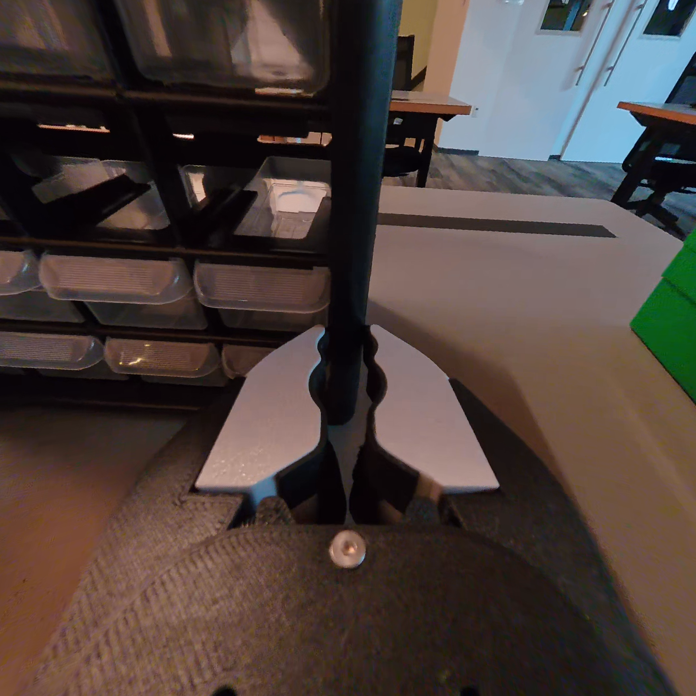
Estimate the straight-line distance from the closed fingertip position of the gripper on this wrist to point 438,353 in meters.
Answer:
0.122

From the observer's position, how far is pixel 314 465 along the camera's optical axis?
70mm

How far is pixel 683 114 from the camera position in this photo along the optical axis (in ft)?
4.756

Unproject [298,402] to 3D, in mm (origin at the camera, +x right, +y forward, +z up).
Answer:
(-15, 85, -16)

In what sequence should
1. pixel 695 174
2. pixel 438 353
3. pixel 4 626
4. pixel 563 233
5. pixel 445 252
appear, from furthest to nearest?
pixel 695 174 → pixel 563 233 → pixel 445 252 → pixel 438 353 → pixel 4 626

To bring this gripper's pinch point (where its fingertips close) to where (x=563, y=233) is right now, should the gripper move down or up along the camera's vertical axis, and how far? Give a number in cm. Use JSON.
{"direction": "up", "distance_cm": 16.2}

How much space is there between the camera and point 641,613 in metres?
0.128

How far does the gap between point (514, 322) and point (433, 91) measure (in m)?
5.312

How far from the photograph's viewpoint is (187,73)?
0.258 feet

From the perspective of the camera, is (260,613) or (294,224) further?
(294,224)

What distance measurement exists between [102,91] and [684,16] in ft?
18.958

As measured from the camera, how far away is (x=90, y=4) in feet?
0.230

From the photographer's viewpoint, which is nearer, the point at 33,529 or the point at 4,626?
the point at 4,626

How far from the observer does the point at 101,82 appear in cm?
8.0

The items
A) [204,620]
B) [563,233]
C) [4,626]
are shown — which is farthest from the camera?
[563,233]

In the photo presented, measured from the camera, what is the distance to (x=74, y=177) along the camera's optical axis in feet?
0.459

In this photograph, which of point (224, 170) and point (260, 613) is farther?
point (224, 170)

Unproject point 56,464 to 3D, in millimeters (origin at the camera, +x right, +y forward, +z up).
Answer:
(-161, 162, -65)

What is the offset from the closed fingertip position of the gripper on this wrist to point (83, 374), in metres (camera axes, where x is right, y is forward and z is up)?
(-0.158, 0.031, -0.024)

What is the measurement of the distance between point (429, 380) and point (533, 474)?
3.7 centimetres

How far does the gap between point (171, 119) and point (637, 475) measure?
281mm

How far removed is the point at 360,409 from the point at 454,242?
0.299 metres

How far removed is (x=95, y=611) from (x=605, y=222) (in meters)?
0.675

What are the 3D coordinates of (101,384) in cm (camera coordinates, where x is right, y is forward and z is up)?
(-14.8, 17.6, -2.2)

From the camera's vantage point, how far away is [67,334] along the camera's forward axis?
0.476 feet

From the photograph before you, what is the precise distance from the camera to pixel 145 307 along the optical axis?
0.139 meters

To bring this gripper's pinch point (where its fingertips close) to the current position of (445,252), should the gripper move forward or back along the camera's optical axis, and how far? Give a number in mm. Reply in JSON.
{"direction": "forward", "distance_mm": 226}
